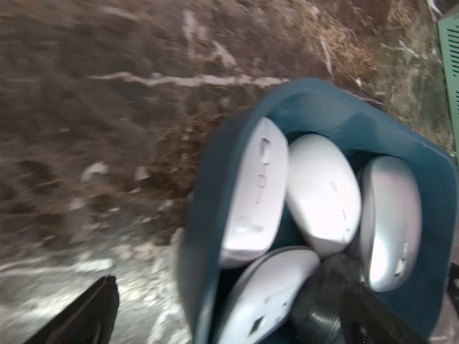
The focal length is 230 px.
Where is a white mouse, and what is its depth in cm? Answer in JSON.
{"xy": [322, 185], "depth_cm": 17.4}
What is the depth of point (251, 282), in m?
0.130
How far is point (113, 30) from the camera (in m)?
0.129
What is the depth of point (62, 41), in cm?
11.9
